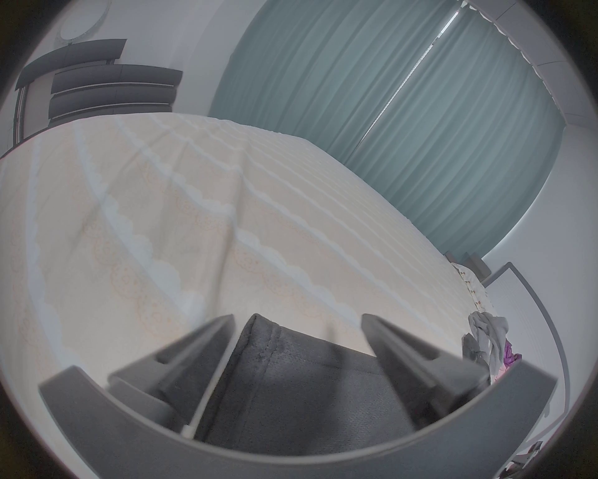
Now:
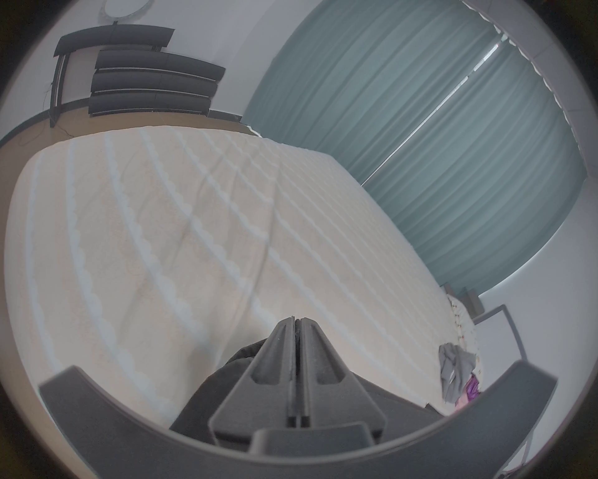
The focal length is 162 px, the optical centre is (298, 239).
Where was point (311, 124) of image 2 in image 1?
[280, 112]
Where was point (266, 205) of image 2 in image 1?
[230, 174]
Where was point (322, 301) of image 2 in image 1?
[347, 303]
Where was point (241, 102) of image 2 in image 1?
[204, 104]
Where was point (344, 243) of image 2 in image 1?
[348, 217]
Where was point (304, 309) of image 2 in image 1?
[322, 327]
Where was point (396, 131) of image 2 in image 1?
[371, 104]
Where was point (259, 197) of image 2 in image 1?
[220, 166]
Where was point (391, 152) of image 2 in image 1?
[369, 126]
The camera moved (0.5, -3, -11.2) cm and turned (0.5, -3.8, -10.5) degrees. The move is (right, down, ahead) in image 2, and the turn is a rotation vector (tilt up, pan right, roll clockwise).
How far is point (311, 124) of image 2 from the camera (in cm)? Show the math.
Same point in image 1: (280, 112)
Lens distortion: too large to triangulate
Estimated depth ≈ 133.4 cm
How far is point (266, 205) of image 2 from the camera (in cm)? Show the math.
Same point in image 1: (230, 174)
Lens distortion: too large to triangulate
Estimated depth ≈ 31.0 cm
